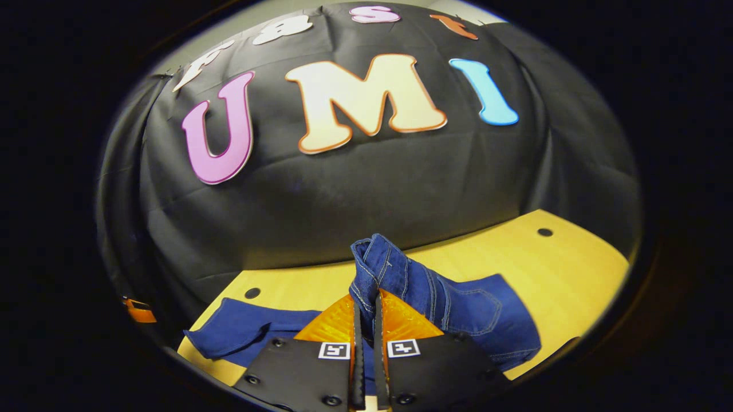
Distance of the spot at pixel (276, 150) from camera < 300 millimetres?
no
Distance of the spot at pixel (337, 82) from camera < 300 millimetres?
no
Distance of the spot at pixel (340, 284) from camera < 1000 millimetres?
yes
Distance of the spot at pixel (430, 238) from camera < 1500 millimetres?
yes
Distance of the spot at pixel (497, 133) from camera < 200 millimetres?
no
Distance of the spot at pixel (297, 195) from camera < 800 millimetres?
yes
